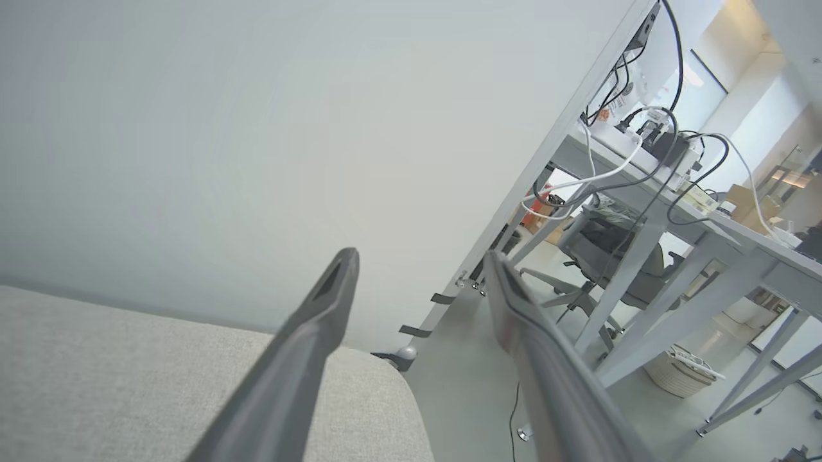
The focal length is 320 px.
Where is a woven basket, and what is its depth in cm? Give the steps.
Location: (675, 377)
Endpoints: (669, 392), (685, 364)
Apparent size = sqrt((685 - 669)^2 + (392 - 364)^2) = 32 px
Actual size: about 16.1 cm
Depth = focal length * actual size / apparent size = 320 * 16.1 / 32 = 161.0 cm
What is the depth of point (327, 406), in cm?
33.4
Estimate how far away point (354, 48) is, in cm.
35.9
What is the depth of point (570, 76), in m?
0.41
